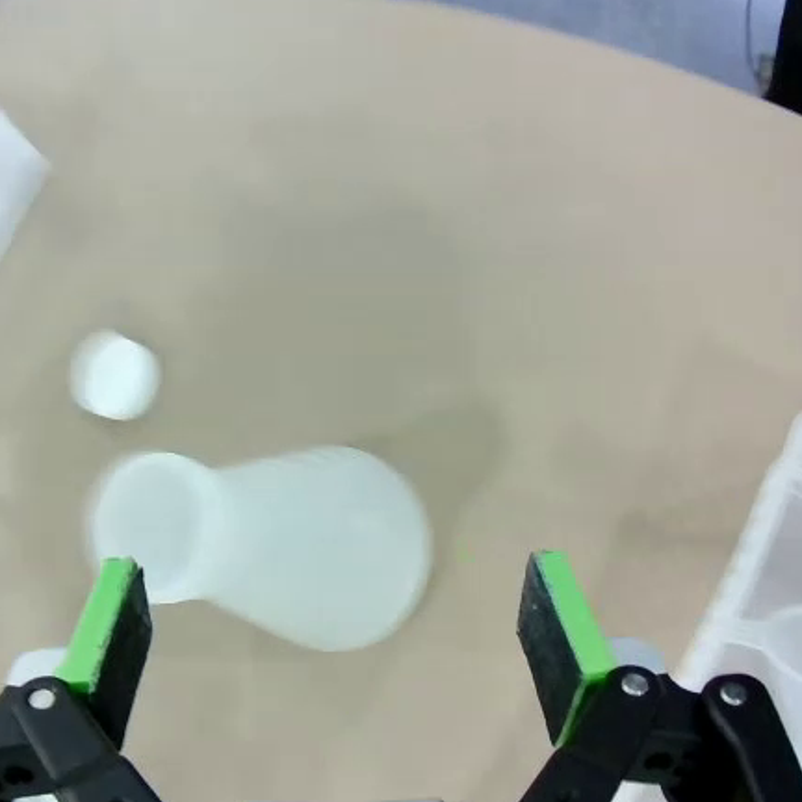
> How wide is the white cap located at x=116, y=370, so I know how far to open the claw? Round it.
5cm
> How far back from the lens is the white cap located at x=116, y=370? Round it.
43cm
